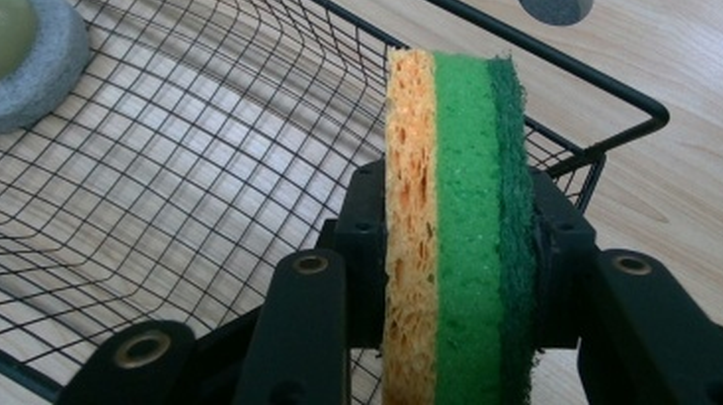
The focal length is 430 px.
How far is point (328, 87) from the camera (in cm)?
22.7
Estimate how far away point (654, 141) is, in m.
0.240
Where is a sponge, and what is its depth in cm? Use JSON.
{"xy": [459, 190], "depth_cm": 7.9}
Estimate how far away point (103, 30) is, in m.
0.224
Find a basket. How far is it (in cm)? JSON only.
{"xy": [170, 182], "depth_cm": 20.7}
